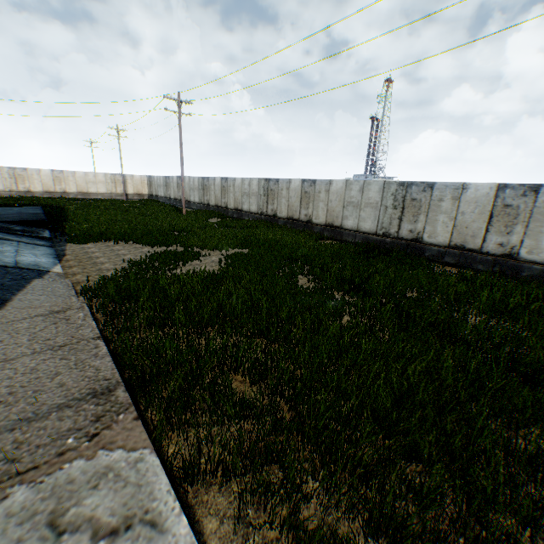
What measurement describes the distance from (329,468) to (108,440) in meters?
2.36

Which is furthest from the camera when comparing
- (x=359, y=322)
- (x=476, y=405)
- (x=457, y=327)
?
(x=457, y=327)

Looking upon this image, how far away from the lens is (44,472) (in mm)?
2402

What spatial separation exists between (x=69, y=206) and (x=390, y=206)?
2770cm

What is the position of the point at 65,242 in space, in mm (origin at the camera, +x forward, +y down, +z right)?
(13453, -1450, -10237)

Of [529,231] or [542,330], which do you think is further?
[529,231]

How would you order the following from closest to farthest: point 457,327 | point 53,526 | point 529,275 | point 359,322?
point 53,526, point 359,322, point 457,327, point 529,275

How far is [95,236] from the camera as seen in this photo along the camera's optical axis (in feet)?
45.3

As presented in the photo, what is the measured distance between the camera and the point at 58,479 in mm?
2348

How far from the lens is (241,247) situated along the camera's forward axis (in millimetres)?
13797

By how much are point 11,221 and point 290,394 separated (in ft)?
60.4

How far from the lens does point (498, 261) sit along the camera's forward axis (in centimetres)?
1144

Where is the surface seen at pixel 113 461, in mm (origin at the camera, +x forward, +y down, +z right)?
(2529, 1759, -1474)

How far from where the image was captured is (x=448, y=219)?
12.6 metres

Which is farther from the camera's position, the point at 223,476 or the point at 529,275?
the point at 529,275

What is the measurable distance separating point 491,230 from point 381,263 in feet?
16.3

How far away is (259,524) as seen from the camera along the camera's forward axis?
269cm

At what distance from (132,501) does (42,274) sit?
8.88m

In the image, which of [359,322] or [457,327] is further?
[457,327]

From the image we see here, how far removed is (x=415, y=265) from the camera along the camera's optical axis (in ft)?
39.4

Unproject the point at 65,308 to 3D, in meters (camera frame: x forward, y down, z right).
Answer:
(5.35, 0.73, -4.06)

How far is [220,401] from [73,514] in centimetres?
215

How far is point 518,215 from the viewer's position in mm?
10781
